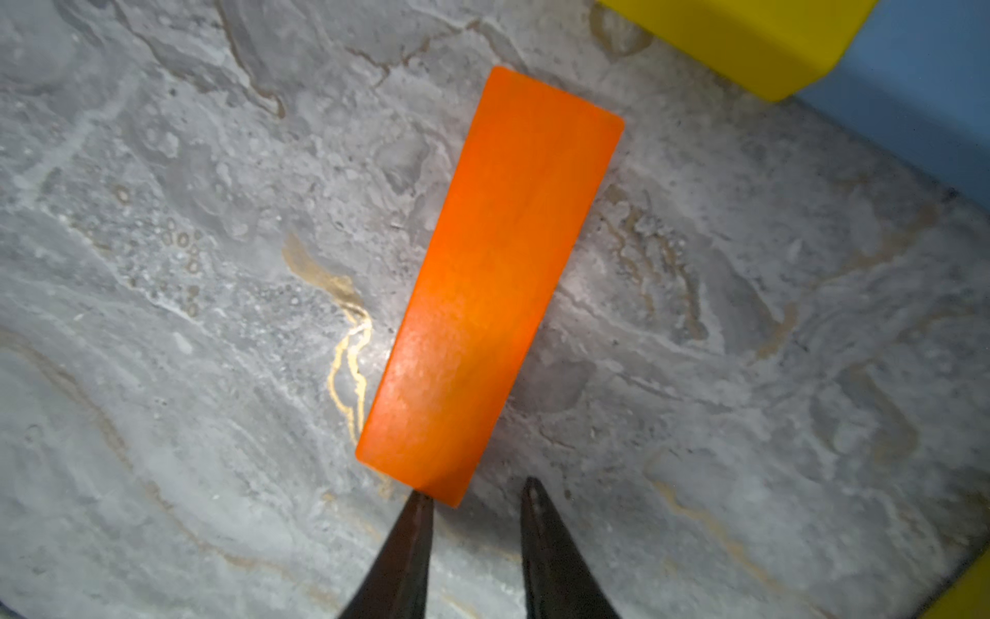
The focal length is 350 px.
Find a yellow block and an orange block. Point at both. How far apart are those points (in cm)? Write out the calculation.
Yellow block: at (750, 49), depth ≈ 6.6 cm
Orange block: at (498, 278), depth ≈ 7.9 cm
Gap across the image ≈ 6.2 cm
Depth gap = 7.9 - 6.6 = 1.3 cm
Distance = √(gap across the image² + depth gap²) = √(6.2² + 1.3²) = 6.3 cm
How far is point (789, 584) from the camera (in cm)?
9.2
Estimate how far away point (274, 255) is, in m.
0.093
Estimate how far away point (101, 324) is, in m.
0.104
